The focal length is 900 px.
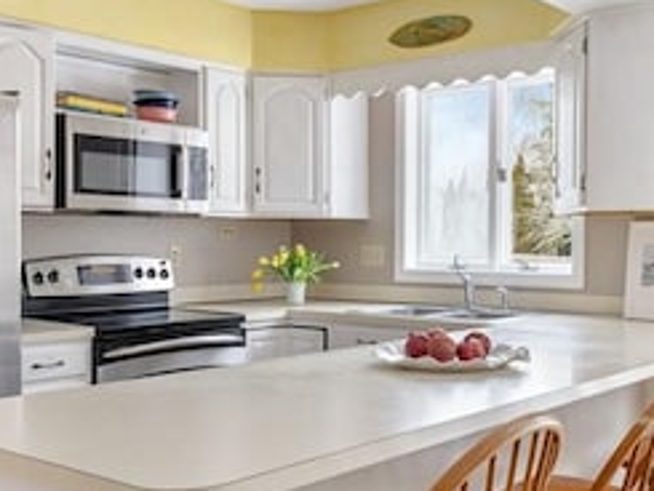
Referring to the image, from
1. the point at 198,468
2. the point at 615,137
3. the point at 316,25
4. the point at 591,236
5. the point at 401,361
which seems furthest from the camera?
the point at 316,25

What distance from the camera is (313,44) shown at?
4.73 meters

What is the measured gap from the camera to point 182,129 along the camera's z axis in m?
4.26

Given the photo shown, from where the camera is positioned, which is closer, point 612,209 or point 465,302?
point 612,209

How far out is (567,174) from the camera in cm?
357

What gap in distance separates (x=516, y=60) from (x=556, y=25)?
22 cm

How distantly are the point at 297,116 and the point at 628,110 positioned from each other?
1.88 metres

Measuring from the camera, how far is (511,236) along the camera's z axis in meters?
4.39

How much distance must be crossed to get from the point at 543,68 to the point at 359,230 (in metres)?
1.49

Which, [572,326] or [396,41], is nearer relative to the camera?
[572,326]

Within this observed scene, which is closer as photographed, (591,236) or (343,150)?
(591,236)

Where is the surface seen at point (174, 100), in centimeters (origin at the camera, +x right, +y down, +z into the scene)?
(-69, -67, 436)

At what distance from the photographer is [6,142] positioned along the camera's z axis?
311 centimetres

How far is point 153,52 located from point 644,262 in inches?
94.2

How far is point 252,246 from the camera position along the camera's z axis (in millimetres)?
5063

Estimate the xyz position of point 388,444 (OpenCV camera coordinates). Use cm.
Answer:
(10, 33, 149)

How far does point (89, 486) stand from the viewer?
50.3 inches

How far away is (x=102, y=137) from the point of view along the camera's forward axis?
13.0 feet

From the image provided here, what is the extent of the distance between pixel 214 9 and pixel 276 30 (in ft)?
1.11

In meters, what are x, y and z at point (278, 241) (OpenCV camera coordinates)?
(-0.26, -0.01, 5.21)

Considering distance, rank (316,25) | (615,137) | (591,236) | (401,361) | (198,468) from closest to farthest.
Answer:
(198,468)
(401,361)
(615,137)
(591,236)
(316,25)

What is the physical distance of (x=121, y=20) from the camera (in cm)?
416

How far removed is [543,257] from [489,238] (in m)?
0.32
